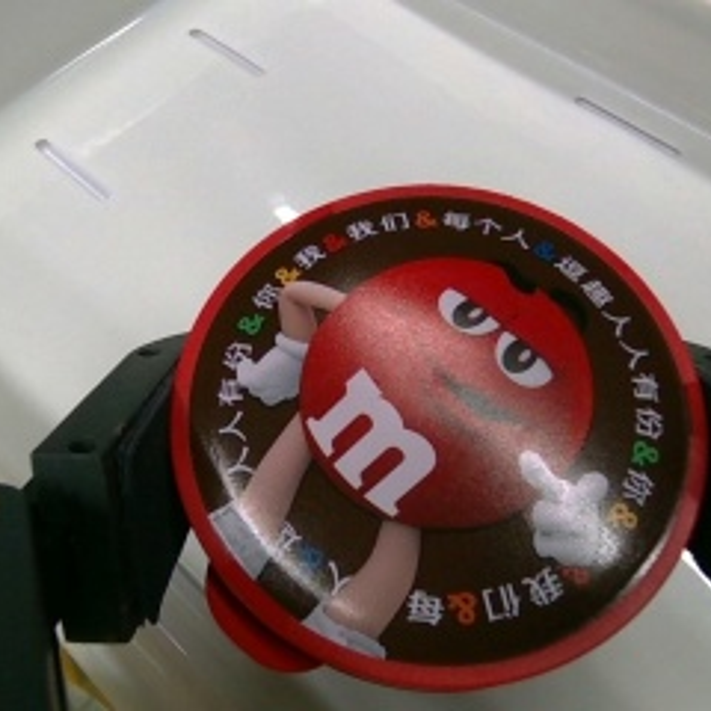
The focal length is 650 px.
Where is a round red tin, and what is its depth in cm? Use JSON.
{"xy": [434, 431], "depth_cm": 7.9}
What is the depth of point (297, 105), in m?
0.199
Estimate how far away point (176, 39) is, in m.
0.213
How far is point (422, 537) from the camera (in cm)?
7.5
